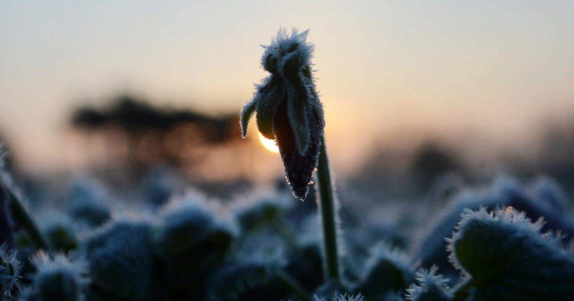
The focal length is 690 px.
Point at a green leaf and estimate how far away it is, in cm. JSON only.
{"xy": [269, 105], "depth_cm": 16.7}
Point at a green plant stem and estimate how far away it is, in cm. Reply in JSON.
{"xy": [328, 214], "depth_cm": 19.9}
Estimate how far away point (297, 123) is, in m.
0.164
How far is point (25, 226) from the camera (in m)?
0.227
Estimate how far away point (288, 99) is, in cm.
16.6
